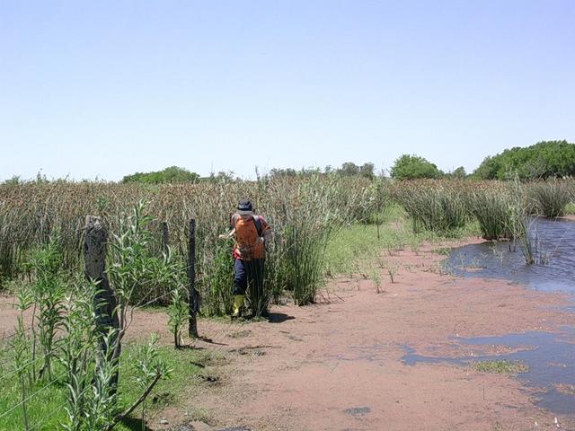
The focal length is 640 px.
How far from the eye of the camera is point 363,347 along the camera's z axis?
8.27 meters

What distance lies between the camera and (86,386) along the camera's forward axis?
4012 mm

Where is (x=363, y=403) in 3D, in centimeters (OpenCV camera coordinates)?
(74, 182, 615)

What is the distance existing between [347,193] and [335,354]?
14.9 metres

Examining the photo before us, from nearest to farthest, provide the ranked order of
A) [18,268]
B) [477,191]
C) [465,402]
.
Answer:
[465,402]
[18,268]
[477,191]

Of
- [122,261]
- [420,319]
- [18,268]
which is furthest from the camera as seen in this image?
[18,268]

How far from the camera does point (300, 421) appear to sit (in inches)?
225

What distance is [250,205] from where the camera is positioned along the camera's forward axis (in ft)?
31.1

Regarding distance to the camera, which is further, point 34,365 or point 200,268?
point 200,268

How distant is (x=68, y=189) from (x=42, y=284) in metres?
9.85

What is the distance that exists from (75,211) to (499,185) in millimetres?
15063

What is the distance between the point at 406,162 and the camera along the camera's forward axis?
57.9 meters

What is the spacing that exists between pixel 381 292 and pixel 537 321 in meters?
3.14

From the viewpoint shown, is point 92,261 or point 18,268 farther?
point 18,268

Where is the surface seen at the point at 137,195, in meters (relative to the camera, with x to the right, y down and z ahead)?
(-3.16, -0.42, 13.33)

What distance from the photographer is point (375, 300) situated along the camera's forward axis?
11.3m

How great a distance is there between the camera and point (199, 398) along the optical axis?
629 centimetres

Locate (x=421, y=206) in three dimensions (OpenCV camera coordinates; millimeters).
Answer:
(4647, -295, 21984)

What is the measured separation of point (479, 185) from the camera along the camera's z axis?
22.9 m

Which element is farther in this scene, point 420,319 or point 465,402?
point 420,319

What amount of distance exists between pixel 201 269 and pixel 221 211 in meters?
1.00

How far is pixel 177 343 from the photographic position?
787 cm

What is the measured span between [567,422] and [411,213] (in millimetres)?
17203
